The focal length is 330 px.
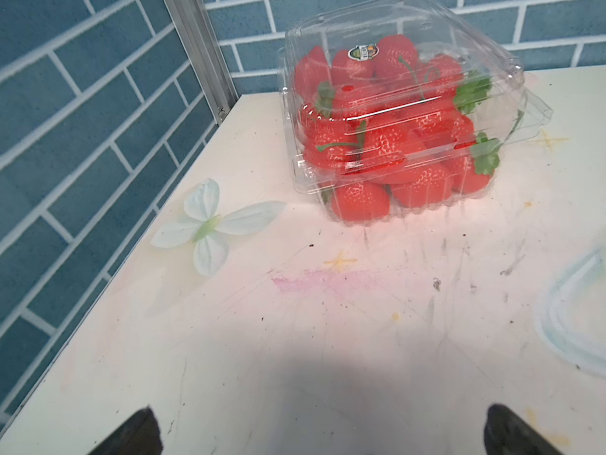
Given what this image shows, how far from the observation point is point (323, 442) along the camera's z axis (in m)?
0.173

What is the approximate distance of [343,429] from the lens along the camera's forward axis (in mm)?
174

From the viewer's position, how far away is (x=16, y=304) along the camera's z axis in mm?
280

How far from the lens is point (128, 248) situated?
0.378 metres

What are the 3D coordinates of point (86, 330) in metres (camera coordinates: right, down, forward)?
(-0.158, 0.070, 0.255)

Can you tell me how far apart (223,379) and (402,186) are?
0.169m

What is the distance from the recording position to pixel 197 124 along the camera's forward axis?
18.89 inches

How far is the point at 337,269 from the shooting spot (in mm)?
236

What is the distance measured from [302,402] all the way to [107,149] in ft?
1.013

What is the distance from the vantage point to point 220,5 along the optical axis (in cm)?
42.7

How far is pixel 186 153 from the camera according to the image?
1.507 ft

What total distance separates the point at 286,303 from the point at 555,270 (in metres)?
0.173

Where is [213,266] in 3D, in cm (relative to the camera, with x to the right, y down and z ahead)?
(-7.0, 3.0, 26.9)

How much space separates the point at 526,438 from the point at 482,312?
0.130 m

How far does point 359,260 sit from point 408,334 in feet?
0.194

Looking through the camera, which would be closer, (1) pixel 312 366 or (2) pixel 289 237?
(1) pixel 312 366

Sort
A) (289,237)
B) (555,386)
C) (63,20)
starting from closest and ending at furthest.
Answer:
(555,386) → (289,237) → (63,20)

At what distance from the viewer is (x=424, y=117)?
216 mm

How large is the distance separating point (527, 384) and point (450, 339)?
41 mm

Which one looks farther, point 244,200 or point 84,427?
point 244,200

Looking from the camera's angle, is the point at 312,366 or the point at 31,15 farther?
the point at 31,15

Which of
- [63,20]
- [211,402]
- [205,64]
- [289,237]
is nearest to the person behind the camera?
[211,402]

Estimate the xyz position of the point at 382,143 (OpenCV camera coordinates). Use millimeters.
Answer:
(53, -52, 218)
